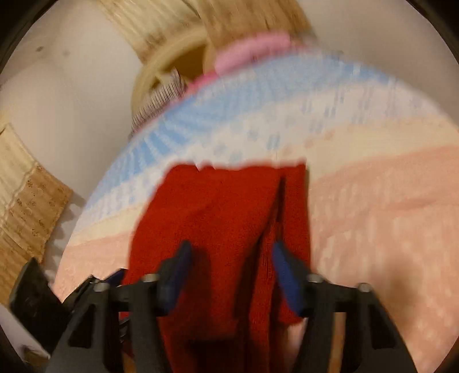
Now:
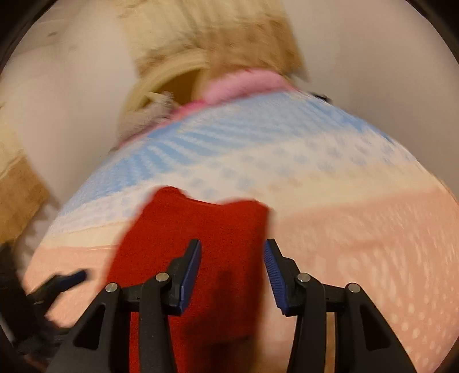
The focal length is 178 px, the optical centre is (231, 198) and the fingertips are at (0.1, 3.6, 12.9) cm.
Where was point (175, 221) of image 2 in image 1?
[191, 199]
